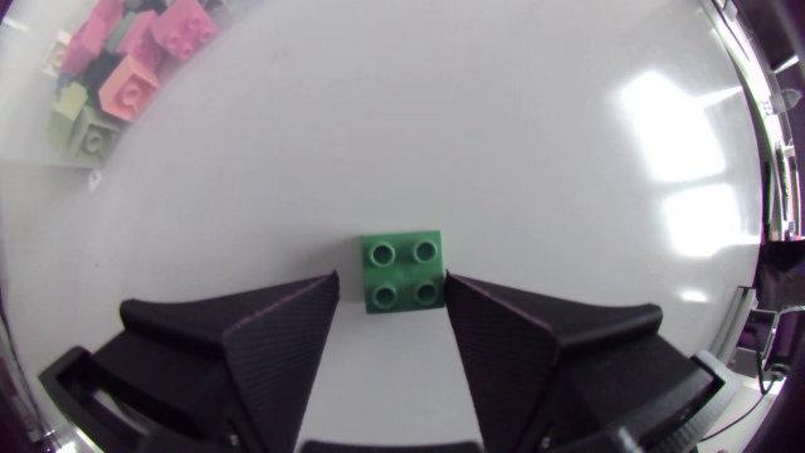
Width-wise, the green brick comes in at 2.9 centimetres.
The green brick sits 10.2 centimetres from the camera.
